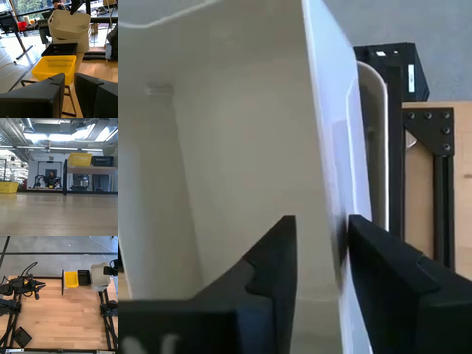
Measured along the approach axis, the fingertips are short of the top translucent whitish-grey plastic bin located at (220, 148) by 10.0 cm.
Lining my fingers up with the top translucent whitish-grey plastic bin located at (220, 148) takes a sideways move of 5.3 cm to the left.
